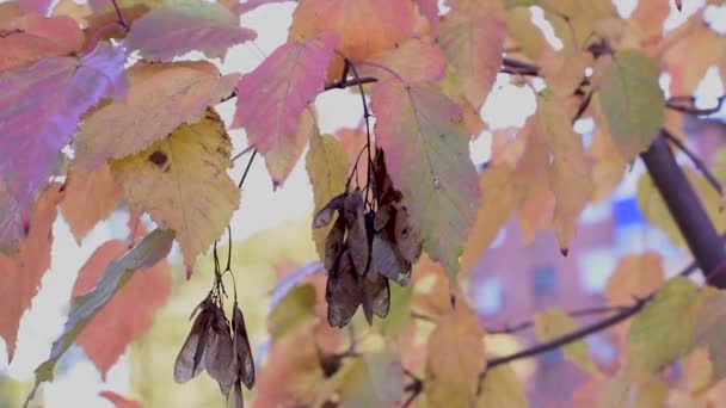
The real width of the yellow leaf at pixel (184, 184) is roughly 3.8 centimetres.
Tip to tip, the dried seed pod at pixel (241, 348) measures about 3.2 centimetres.
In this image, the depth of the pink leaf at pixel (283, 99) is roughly 52.5 centimetres.
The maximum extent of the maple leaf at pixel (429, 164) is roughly 7.0 centimetres.
